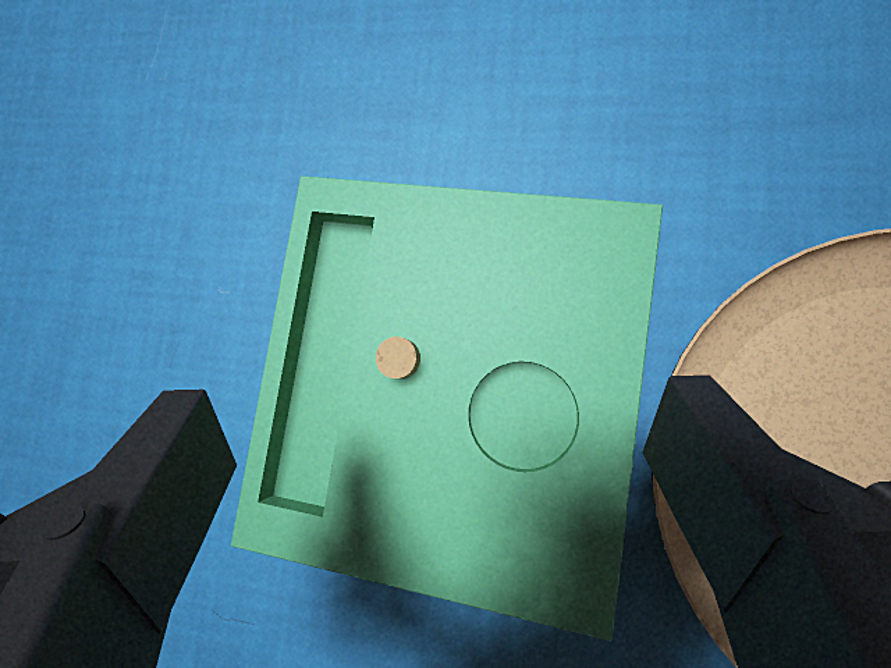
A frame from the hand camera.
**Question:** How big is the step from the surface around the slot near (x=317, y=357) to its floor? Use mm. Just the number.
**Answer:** 10

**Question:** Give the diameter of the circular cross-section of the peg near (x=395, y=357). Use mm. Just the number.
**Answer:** 13

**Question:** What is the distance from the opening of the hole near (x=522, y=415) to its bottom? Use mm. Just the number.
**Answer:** 5

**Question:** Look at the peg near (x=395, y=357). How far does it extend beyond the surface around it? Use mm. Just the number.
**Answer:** 6

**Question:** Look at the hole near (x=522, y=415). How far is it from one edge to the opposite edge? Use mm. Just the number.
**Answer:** 34

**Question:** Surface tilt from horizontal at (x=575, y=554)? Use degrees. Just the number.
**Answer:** 0

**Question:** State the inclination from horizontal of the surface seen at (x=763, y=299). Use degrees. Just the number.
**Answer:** 24

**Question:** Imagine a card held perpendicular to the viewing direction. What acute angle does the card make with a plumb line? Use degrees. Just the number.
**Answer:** 79

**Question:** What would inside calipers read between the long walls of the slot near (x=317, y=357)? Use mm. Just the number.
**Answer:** 24

